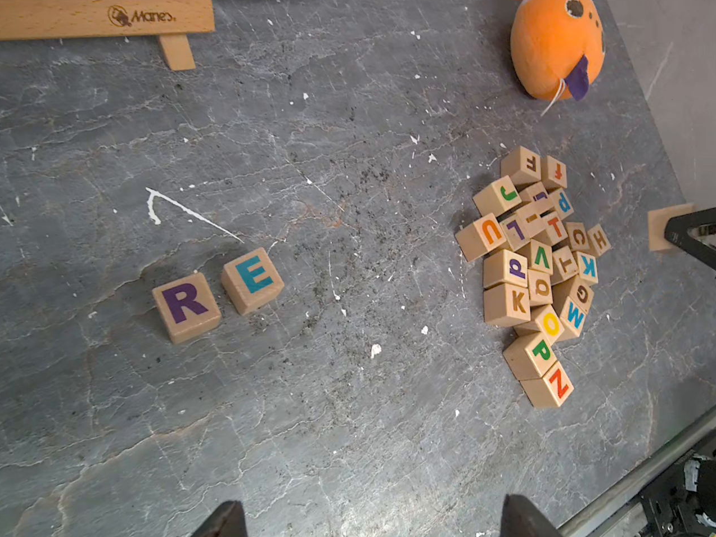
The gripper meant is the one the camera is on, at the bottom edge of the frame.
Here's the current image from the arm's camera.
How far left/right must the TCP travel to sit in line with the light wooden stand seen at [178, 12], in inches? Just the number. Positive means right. -4.8
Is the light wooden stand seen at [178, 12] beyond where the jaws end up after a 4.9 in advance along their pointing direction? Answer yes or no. yes
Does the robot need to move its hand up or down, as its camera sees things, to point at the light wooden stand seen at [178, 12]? up
